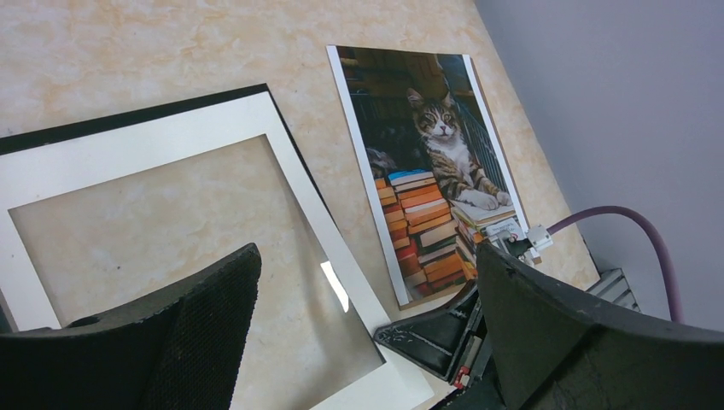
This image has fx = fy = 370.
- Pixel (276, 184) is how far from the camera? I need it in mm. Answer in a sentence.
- As far as I can tell, pixel (276, 184) is 460 mm from the camera.
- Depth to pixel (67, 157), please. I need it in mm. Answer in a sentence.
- The picture puts pixel (67, 157) at a depth of 366 mm.
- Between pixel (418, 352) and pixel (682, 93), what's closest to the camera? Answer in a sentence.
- When pixel (418, 352) and pixel (682, 93) are compared by distance to the camera, the closer is pixel (418, 352).
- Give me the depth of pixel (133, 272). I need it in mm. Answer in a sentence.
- The depth of pixel (133, 272) is 366 mm.
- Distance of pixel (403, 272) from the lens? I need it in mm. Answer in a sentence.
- The z-distance from the camera to pixel (403, 272) is 508 mm.
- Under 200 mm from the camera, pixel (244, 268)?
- Yes.
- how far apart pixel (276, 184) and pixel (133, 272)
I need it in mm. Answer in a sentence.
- Pixel (133, 272) lies at a distance from pixel (276, 184) of about 179 mm.
